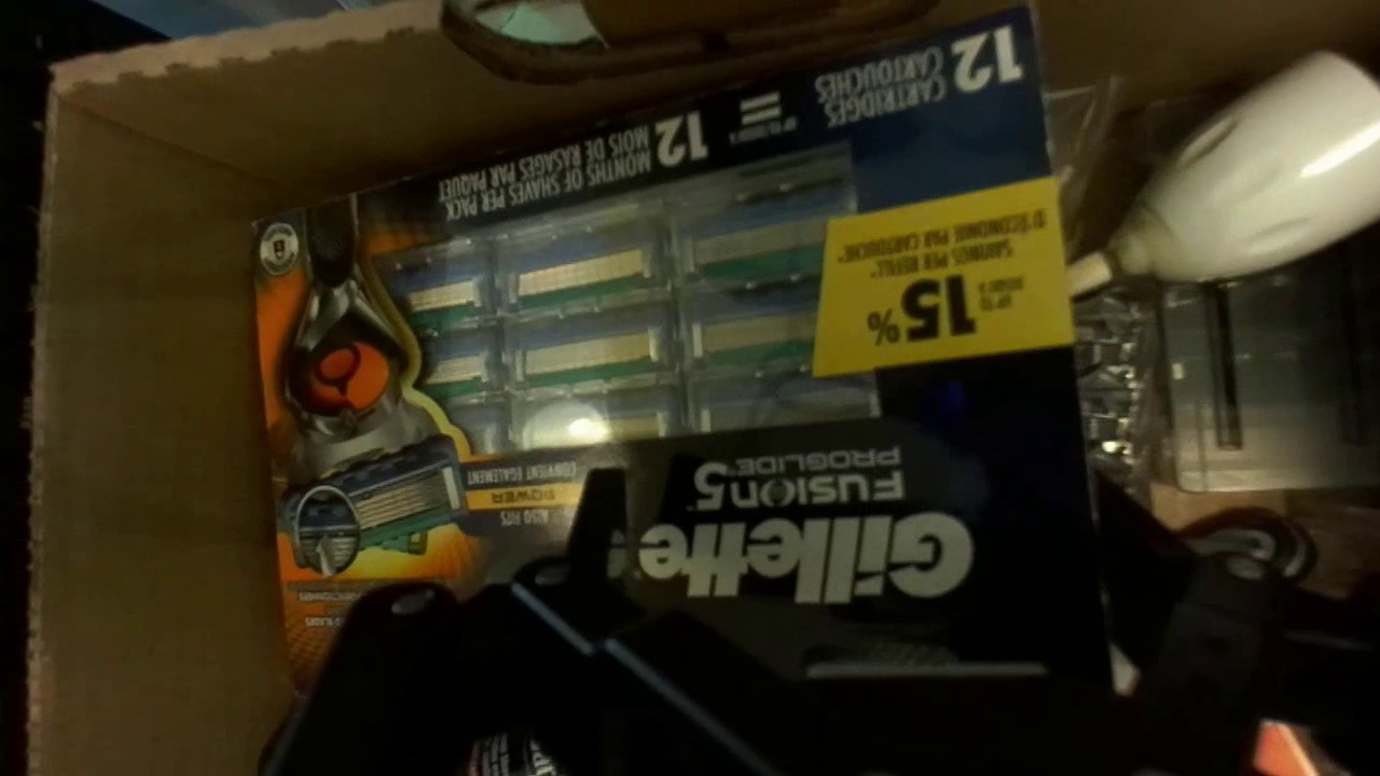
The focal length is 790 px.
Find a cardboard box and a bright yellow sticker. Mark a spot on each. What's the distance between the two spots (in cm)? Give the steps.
Cardboard box: at (212, 130), depth: about 18.3 cm
Bright yellow sticker: at (946, 287), depth: about 14.3 cm
Offset in the image plane: about 16.2 cm
Depth offset = 18.3 - 14.3 = 4.0 cm
Straight-line distance = sqrt(offset in the image plane^2 + depth offset^2) = sqrt(16.2^2 + 4.0^2) = 16.7 cm
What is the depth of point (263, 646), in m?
0.22
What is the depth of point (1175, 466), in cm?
18.5
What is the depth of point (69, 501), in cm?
17.4
